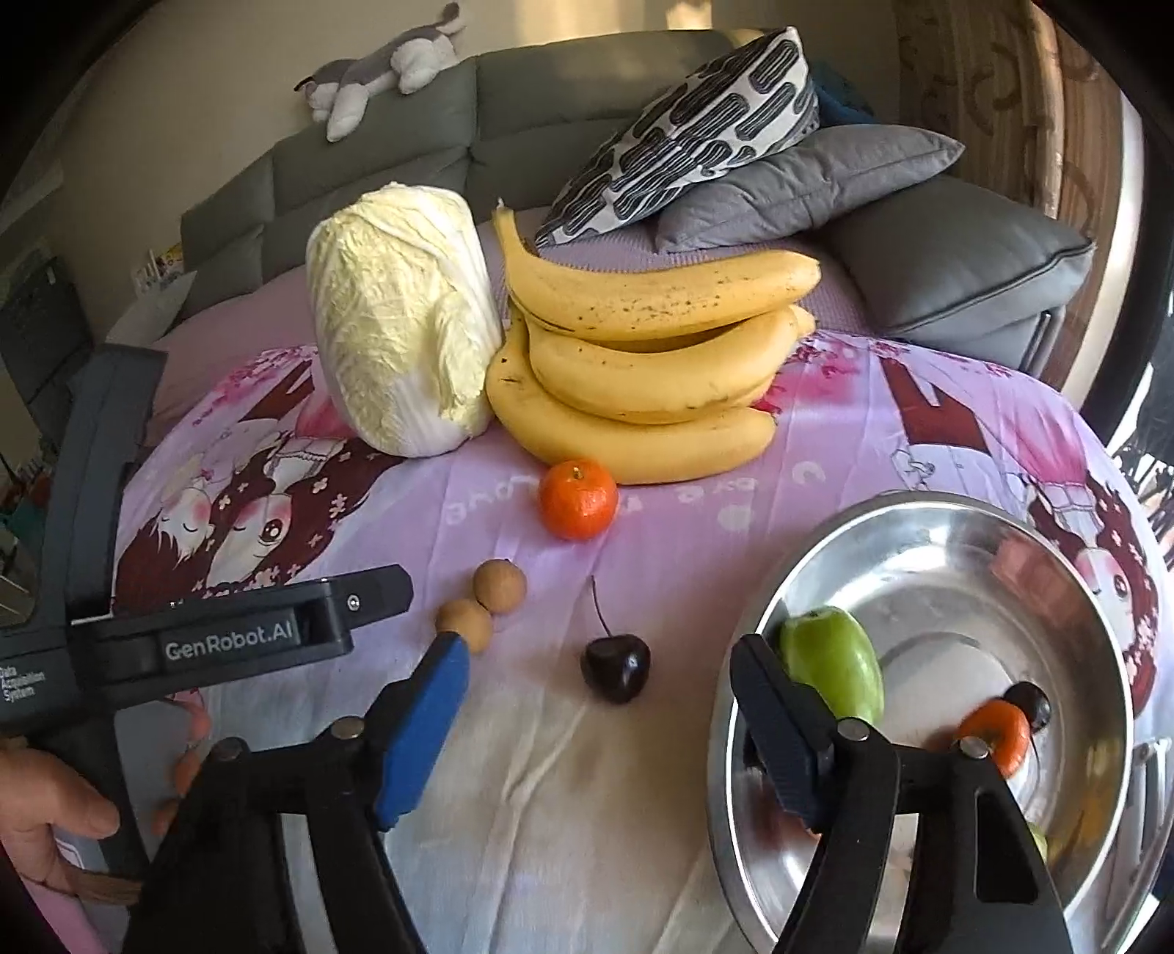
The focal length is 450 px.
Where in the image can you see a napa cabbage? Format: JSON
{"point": [403, 323]}
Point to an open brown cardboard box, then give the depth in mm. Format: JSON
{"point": null, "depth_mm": null}
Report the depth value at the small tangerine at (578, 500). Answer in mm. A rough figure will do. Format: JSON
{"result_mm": 211}
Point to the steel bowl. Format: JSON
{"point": [954, 529]}
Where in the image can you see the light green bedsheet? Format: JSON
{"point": null}
